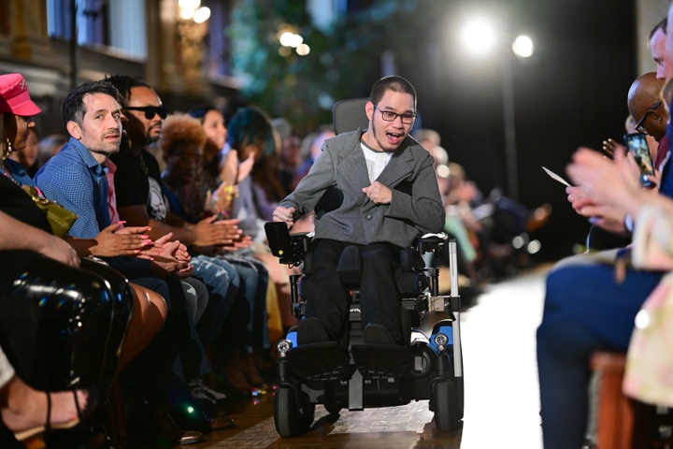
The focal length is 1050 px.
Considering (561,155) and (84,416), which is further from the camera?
(561,155)

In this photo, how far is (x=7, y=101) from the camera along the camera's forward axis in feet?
11.4

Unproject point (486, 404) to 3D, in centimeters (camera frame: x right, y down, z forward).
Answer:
(60, 72, 421)

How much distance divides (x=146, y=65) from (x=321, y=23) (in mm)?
2850

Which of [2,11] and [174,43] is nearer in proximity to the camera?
[2,11]

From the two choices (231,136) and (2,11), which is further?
(2,11)

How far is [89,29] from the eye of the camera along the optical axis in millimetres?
10633

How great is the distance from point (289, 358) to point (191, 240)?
1.10 metres

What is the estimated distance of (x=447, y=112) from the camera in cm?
1392

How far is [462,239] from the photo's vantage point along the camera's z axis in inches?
379

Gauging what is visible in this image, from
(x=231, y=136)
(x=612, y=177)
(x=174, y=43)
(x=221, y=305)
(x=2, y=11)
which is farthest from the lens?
(x=174, y=43)

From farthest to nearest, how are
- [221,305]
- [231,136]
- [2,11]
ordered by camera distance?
[2,11] → [231,136] → [221,305]

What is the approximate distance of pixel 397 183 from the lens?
13.0ft

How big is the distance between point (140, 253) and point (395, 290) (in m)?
0.90

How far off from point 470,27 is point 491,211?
2.38 metres

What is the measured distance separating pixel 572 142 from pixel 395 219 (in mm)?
9715

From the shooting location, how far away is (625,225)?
2.71m

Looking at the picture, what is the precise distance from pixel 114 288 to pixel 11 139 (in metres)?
0.78

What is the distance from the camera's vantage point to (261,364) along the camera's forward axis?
5277mm

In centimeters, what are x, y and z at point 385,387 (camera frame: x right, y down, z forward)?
(17, 58, 375)

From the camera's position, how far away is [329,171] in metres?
4.05

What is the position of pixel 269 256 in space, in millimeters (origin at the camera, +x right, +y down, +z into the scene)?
(-357, 172, 5625)

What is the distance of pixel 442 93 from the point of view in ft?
45.2
